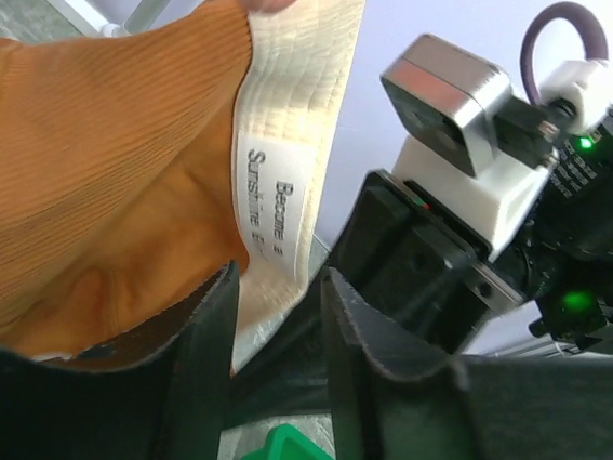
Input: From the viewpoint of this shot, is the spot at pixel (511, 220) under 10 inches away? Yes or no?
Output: Yes.
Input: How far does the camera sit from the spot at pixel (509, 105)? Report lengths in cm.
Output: 13.5 centimetres.
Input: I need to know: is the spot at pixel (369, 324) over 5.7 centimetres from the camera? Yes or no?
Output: Yes.
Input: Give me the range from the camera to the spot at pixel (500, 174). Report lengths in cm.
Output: 15.7 centimetres.
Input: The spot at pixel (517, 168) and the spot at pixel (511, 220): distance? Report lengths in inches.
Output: 0.8 inches.
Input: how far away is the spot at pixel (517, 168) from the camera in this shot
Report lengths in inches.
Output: 6.1 inches.
